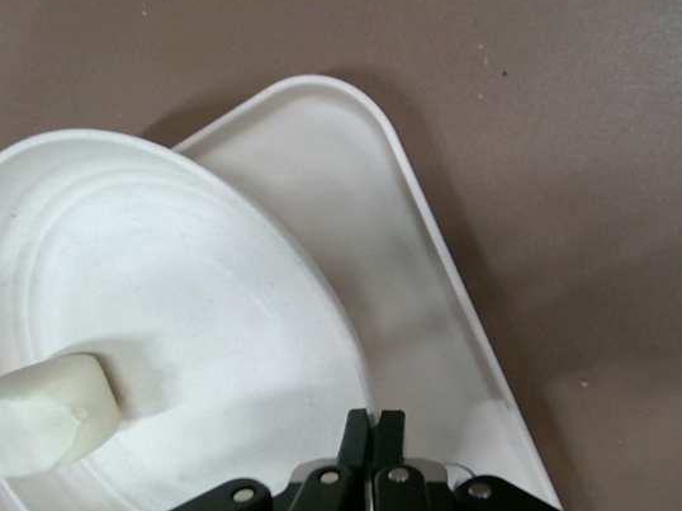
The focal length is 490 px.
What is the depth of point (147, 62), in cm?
19.8
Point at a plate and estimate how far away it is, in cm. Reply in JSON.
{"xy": [190, 282], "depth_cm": 17.4}
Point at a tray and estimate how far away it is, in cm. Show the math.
Location: (380, 244)
Opposite edges: (254, 97), (555, 495)
Apparent size = √((555 − 254)² + (495 − 97)²) = 499 px
Physical size ≈ 18.7 cm
Distance from the camera = focal length × physical size ÷ apparent size = 490 × 18.7 ÷ 499 = 18.4 cm
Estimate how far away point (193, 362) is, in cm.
18.5
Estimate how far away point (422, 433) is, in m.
0.194
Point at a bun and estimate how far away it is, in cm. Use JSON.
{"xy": [50, 412], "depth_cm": 18.0}
